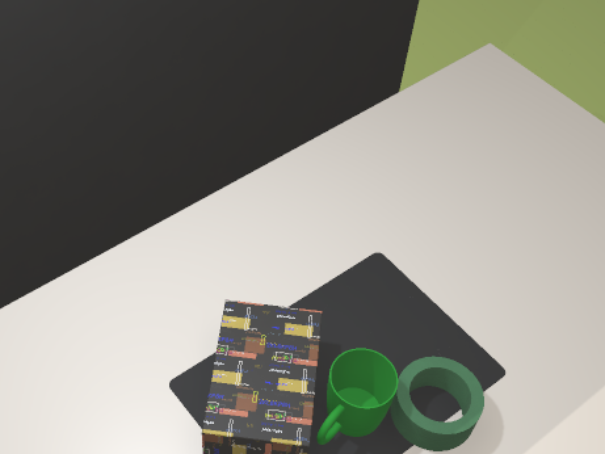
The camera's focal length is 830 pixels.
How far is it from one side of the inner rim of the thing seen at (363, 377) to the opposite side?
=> 3.1 inches.
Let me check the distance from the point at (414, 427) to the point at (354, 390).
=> 3.9 inches.
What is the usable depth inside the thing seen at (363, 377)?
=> 3.3 inches.
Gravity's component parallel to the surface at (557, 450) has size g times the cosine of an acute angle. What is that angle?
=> 90 degrees.
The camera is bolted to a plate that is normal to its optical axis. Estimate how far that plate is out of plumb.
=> 50 degrees.
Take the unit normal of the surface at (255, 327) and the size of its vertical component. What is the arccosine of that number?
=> 0 degrees.
